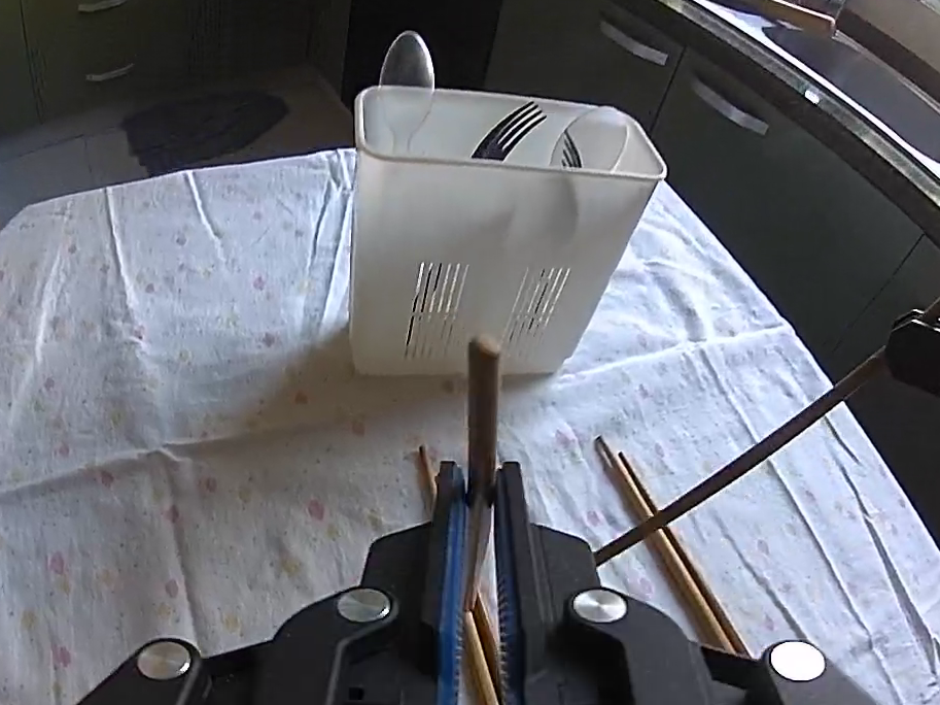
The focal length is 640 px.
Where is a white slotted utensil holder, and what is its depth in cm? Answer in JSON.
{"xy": [497, 231], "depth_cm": 29.1}
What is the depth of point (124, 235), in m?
0.41
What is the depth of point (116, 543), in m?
0.27
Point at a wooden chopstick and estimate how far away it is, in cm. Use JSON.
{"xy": [484, 411], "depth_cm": 12.7}
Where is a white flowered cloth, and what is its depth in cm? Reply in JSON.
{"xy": [152, 396], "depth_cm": 32.8}
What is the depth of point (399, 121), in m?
0.30
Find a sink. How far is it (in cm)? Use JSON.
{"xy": [883, 97], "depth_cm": 89.0}
